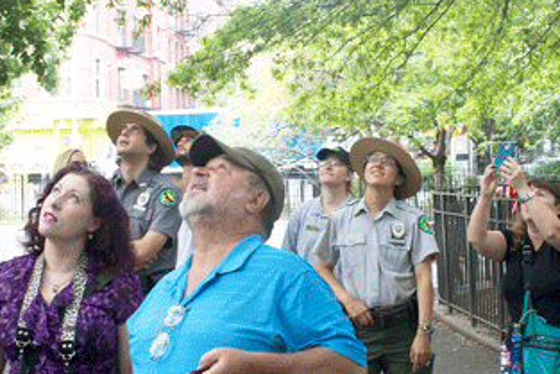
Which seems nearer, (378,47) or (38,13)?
(378,47)

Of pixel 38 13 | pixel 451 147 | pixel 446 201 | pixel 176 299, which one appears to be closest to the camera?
pixel 176 299

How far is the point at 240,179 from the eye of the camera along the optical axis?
2.88m

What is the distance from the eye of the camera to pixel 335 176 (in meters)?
6.73

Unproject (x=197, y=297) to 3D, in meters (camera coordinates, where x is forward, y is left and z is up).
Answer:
(2.68, 0.23, -0.31)

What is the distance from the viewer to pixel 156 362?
8.79ft

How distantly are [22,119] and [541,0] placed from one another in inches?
1089

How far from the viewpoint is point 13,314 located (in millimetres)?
3427

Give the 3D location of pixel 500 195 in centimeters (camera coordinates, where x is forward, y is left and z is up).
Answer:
(1123, -256, -10)

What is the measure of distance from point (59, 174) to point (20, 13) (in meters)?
7.07

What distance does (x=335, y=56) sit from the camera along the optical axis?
13268mm

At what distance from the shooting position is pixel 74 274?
357cm

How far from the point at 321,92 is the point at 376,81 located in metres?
0.81

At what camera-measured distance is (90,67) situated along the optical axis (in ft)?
166

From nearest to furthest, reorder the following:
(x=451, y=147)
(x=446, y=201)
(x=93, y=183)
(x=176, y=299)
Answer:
(x=176, y=299) < (x=93, y=183) < (x=446, y=201) < (x=451, y=147)

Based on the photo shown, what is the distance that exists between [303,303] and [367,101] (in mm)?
11015

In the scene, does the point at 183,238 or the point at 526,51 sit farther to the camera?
the point at 526,51

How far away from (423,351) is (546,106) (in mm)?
21702

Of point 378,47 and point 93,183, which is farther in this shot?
point 378,47

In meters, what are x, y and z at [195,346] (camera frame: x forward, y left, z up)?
(2.56, 0.22, -0.42)

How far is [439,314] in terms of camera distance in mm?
13275

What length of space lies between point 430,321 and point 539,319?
2.20 feet

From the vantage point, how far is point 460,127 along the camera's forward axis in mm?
28730
